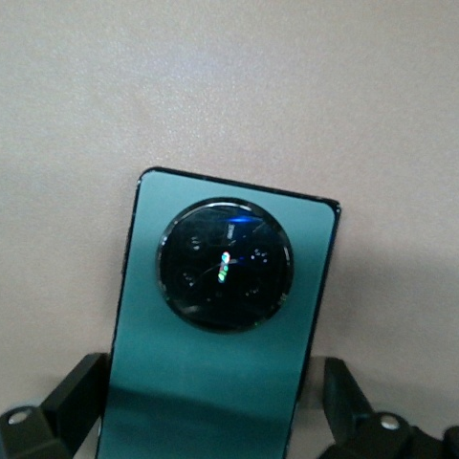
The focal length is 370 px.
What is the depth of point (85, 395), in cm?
13.0
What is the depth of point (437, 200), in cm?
13.5
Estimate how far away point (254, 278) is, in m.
0.123
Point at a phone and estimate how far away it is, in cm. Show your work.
Pixel: (221, 325)
Endpoints: (118, 310), (310, 347)
Size in the image = √((310 - 118)² + (347 - 310)²) = 196 px
Real size ≈ 6.9 cm
Depth = focal length · real size / size in the image = 370 · 6.9 / 196 = 13.0 cm
